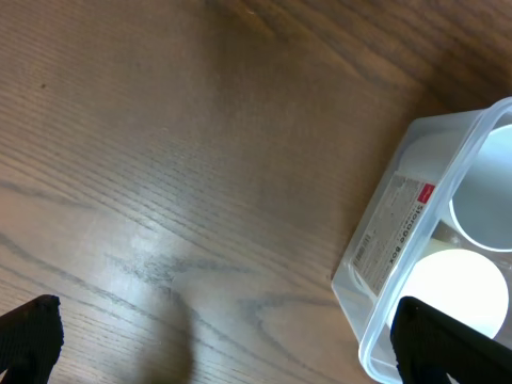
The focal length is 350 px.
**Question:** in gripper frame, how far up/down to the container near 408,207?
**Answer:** down by 1.4 in

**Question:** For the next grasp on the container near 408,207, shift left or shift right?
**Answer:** right

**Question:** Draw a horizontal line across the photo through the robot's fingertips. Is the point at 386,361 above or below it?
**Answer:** below

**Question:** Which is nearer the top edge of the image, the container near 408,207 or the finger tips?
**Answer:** the container near 408,207

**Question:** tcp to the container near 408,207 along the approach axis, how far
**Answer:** 5.0 in

